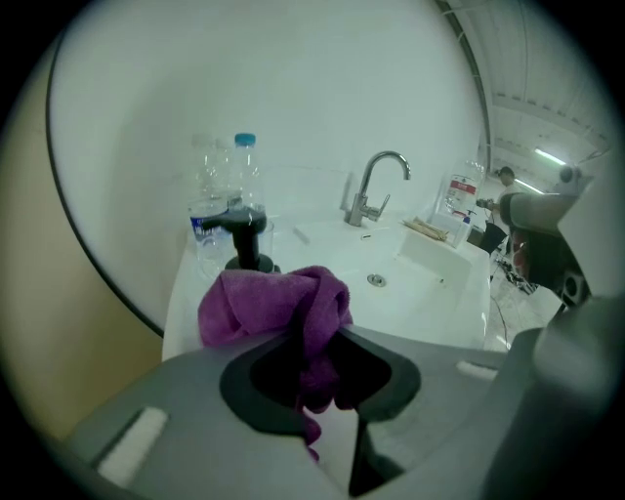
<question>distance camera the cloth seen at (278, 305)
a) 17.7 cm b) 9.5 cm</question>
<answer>b</answer>
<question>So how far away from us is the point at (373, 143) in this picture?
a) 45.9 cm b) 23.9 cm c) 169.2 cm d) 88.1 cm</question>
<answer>a</answer>
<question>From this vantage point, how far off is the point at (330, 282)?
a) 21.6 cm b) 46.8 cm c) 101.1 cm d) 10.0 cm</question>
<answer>d</answer>
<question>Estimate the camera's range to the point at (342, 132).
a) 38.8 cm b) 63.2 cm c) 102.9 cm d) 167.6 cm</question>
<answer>a</answer>
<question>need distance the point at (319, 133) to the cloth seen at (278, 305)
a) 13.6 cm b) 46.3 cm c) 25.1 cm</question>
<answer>b</answer>
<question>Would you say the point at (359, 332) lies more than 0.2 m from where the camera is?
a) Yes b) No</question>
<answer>b</answer>
